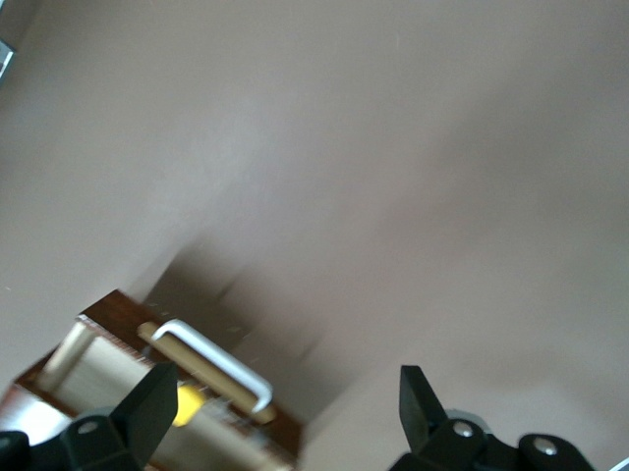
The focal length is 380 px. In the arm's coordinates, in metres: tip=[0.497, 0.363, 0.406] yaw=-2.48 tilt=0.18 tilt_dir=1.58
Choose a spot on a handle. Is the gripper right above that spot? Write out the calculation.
Handle: pixel (175, 328)
Going straight down, the gripper lands at: (336, 206)
Error right in the image ~ -0.190 m
Error up in the image ~ -0.123 m
Image right, in the arm's axes = (cos(yaw), sin(yaw)) = (cos(-2.48), sin(-2.48)) = (-0.789, -0.614)
Image up, in the arm's axes = (-sin(yaw), cos(yaw)) = (0.614, -0.789)
Move = error right * image right + error up * image up = -0.190 * (-0.789, -0.614) + (-0.123) * (0.614, -0.789) = (0.074, 0.214) m
Target = tip + move = (0.497, 0.363) + (0.074, 0.214) = (0.571, 0.577) m
Length of the move = sqrt(0.074**2 + 0.214**2) = 0.226 m
Lined up (within 0.02 m)? 0.226 >= 0.02, so no
